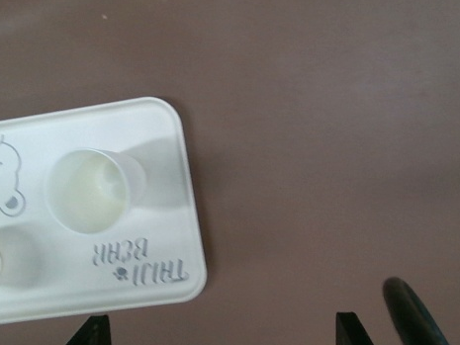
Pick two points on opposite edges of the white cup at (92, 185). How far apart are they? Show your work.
Real span ≈ 8.7 cm
Edges: (63, 156), (122, 215)
Span in the image = sqrt((122 - 63)^2 + (215 - 156)^2) = 83 px
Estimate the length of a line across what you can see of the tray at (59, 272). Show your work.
Real span ≈ 22.5 cm
Edges: (44, 114), (77, 313)
Span in the image = sqrt((77 - 44)^2 + (313 - 114)^2) = 202 px
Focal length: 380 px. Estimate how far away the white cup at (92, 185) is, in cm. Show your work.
Depth = focal length * real span / span in the image = 380 * 8.7 / 83 = 39.8 cm
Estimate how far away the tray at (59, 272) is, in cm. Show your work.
Depth = focal length * real span / span in the image = 380 * 22.5 / 202 = 42.3 cm
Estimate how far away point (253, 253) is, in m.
0.418
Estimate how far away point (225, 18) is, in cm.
38.7
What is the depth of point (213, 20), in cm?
38.8
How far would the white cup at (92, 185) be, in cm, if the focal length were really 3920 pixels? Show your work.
Depth = focal length * real span / span in the image = 3920 * 8.7 / 83 = 410.9 cm
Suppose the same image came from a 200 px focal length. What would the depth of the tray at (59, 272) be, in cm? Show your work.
Depth = focal length * real span / span in the image = 200 * 22.5 / 202 = 22.3 cm
